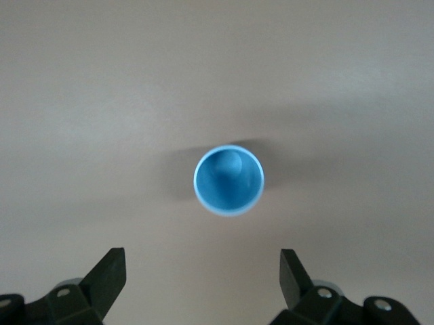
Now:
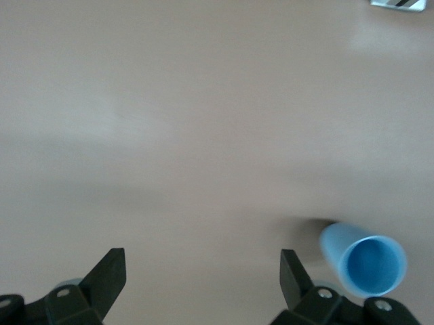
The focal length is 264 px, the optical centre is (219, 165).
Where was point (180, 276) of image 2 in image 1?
[342, 253]
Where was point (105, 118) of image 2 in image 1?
[230, 110]
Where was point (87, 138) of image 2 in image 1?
[214, 136]
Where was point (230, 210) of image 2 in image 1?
[382, 174]
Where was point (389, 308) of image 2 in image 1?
on the gripper
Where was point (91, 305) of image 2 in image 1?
on the gripper
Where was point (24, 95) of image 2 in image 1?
[133, 106]
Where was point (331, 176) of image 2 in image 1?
out of view
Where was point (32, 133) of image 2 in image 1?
[153, 145]
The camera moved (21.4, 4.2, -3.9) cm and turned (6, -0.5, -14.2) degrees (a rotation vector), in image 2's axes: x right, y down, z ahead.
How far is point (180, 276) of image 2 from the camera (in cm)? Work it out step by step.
Match in image 1: (342, 253)
Lens distortion: small
Corrected for the turn = (342, 253) rotated by (-6, 0.5, 14.2) degrees = (321, 315)
Parallax in x = 321 − 180 = 141 px
Pixels from centre = 321 − 219 = 102 px
Depth = (focal length × move right − pixels from centre × move ahead) ÷ parallax = (264 × 21.4 − 102 × (-3.9)) ÷ 141 = (5649.6 − (-397.8)) ÷ 141 = 6047.4 ÷ 141 = 42.9 cm
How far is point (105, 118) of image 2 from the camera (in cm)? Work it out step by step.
Match in image 1: (230, 110)
Lens distortion: small
Corrected for the turn = (230, 110) rotated by (-6, 0.5, 14.2) degrees = (242, 143)
Parallax in x = 242 − 105 = 137 px
Pixels from centre = 242 − 219 = 23 px
Depth = (focal length × move right − pixels from centre × move ahead) ÷ parallax = (264 × 21.4 − 23 × (-3.9)) ÷ 137 = (5649.6 − (-89.7)) ÷ 137 = 5739.3 ÷ 137 = 41.9 cm
